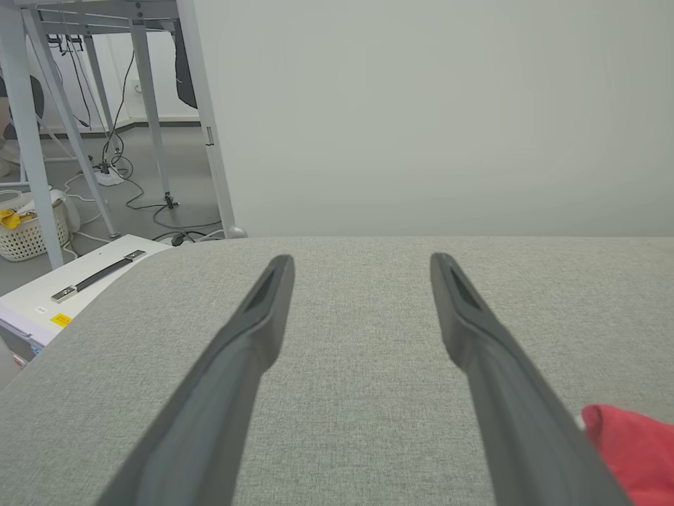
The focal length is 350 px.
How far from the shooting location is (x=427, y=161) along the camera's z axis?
57.8 cm

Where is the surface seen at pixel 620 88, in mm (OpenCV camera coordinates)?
(427, -247, 481)

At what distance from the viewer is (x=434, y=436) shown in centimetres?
20.8

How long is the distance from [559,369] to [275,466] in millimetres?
203

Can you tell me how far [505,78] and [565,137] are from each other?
142 millimetres

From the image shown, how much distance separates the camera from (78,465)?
0.21 m

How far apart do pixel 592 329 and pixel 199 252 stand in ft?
1.36

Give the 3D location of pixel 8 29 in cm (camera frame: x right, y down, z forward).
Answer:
(-66.3, -44.9, 65.2)

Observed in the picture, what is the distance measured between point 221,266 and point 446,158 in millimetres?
406

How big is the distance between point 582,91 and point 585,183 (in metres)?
0.16

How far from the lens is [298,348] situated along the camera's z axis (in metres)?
0.27

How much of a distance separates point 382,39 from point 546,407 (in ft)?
1.80

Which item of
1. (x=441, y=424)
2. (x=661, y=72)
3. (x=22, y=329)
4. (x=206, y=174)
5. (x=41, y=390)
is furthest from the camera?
(x=206, y=174)

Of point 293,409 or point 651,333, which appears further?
point 651,333

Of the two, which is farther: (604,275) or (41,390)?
(604,275)

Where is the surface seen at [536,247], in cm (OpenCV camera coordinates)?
(23.4, -0.7, 39.3)

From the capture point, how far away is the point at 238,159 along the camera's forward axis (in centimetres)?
62.3

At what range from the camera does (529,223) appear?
0.61m

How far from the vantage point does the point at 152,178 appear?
1.62 m

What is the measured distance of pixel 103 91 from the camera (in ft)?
6.10

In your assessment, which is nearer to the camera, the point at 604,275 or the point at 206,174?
the point at 604,275

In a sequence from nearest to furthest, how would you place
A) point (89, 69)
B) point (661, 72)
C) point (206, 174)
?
point (661, 72)
point (206, 174)
point (89, 69)

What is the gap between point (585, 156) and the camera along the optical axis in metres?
0.54
